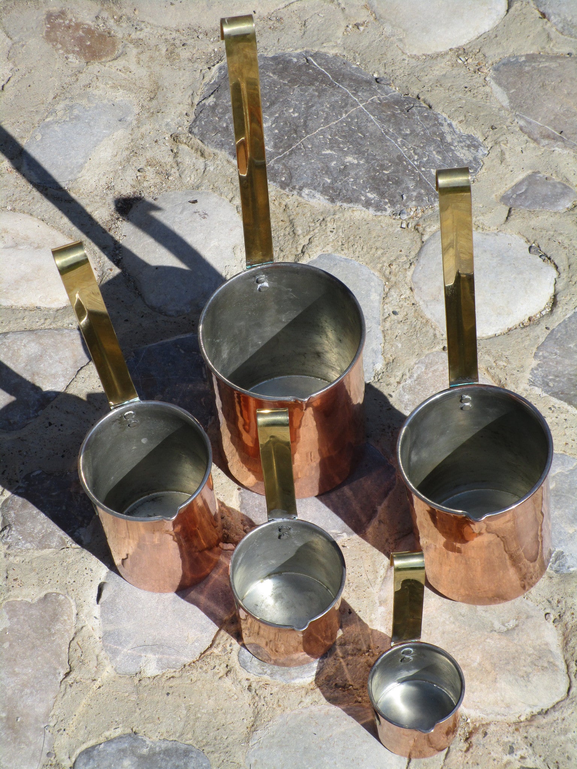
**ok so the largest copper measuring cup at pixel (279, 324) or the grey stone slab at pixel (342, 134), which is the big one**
I think the largest copper measuring cup.

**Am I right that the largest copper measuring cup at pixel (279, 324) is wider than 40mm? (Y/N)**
Y

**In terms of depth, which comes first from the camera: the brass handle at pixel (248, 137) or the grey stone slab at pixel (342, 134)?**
That's the brass handle.

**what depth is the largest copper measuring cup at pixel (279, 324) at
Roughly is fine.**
About 716mm from the camera.

